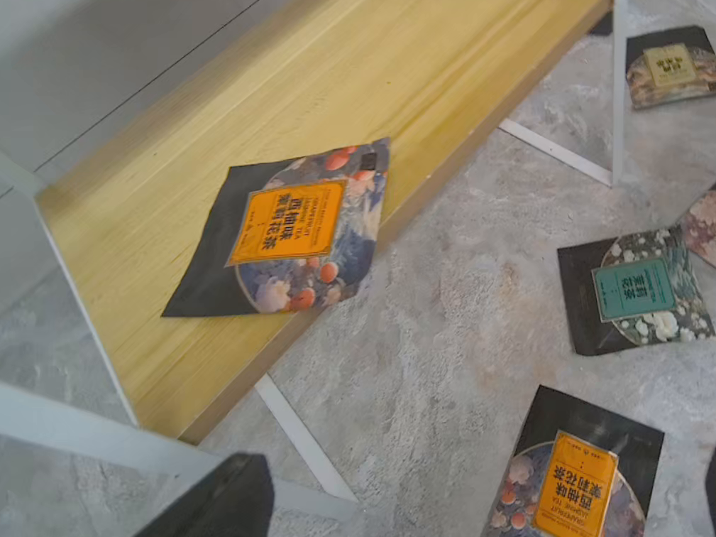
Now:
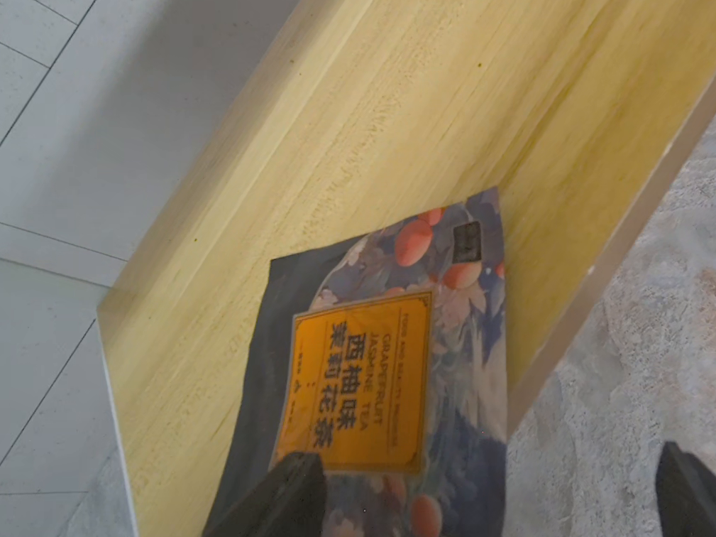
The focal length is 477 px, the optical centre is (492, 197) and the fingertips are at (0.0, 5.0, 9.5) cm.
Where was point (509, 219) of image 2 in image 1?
[393, 153]
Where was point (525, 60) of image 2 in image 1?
[414, 85]
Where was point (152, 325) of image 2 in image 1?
[106, 206]
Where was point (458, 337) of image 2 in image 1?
[357, 201]
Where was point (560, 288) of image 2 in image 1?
[412, 184]
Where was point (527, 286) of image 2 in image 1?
[396, 182]
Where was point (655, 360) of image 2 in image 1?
[467, 316]
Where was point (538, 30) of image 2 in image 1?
[424, 73]
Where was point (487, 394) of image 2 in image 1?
[369, 223]
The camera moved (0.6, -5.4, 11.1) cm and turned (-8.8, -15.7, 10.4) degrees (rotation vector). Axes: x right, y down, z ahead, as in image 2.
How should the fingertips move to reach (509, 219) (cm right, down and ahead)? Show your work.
Same point in image 1: (393, 153)
Lens distortion: small
With the camera's turn undone = (393, 153) rotated by (8.8, 15.7, -10.4) degrees = (511, 86)
Shift in y = 86 − 219 = -133 px
Pixels from centre = 86 − 197 = -111 px
Depth = (focal length × move down − pixels from centre × move ahead) / shift = (477 × (-5.4) − (-111) × 11.1) / (-133) = (-2575.8 − (-1232.1)) / (-133) = -1343.7 / (-133) = 10.1 cm
Right of the camera = (x − centre x) × depth / focal length = (509 − 492) × 10.1 / 477 = 0.4 cm
Down from the camera = (y − centre y) × depth / focal length = (219 − 197) × 10.1 / 477 = 0.5 cm
From the fingertips = (right, down, depth) − fingertips = (0.4, 0.5, 10.1) − (0.0, 5.0, 9.5) = (0.4, -4.5, 0.6) cm
Would closing now pinch that exact spot? no
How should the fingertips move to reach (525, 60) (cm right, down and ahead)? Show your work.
Same point in image 1: (414, 85)
Lens distortion: small, but non-square pixels can throw off triangulation
Estimated depth ≈ 12.5 cm
Right of the camera ≈ 0.9 cm
Down from the camera ≈ -3.4 cm
From the fingertips = (right, down, depth) − fingertips = (0.9, -3.4, 12.5) − (0.0, 5.0, 9.5) = (0.9, -8.4, 3.0) cm
Would closing now pinch that exact spot? no
